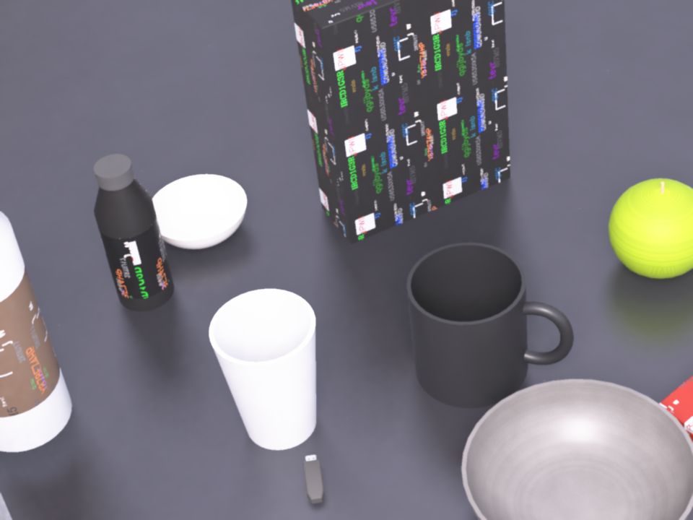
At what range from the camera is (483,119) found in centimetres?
125.0

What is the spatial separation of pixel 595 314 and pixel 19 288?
1.487 ft

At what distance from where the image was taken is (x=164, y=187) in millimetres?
1349

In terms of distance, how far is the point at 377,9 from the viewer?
112.8 cm

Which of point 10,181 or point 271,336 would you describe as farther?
point 10,181

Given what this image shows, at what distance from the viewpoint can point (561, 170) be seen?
1309 millimetres

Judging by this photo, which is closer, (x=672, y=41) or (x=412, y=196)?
(x=412, y=196)

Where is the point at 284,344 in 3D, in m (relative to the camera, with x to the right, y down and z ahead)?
(-0.047, 0.064, 1.106)

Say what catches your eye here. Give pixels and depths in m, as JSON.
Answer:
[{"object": "mug", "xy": [476, 347], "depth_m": 1.069}, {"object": "cup", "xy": [275, 384], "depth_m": 1.042}]

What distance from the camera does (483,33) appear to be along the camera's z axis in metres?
1.192

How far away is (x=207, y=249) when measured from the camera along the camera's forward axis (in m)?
1.280

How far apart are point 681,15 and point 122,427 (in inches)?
28.11

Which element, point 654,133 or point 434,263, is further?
point 654,133

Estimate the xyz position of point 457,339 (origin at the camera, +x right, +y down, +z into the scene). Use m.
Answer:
(0.081, 0.058, 1.064)

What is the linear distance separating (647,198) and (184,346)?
1.285 feet

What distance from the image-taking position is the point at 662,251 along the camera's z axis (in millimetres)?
1148

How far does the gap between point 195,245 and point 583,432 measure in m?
0.382

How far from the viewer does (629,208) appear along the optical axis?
1.161 m
